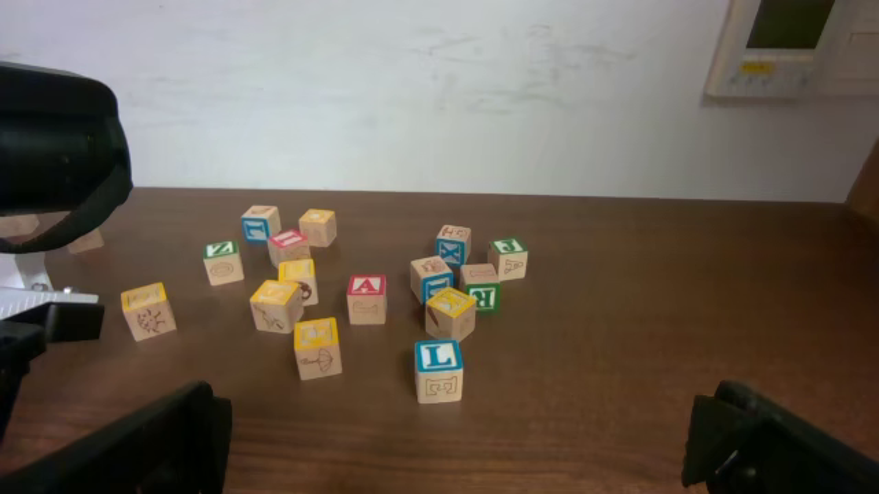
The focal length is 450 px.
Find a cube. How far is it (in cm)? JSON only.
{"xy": [147, 313], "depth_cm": 35.5}
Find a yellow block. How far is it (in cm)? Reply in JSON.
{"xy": [316, 334], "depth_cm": 32.2}
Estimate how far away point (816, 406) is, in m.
0.308
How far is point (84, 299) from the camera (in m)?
0.274
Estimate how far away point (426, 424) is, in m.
0.291
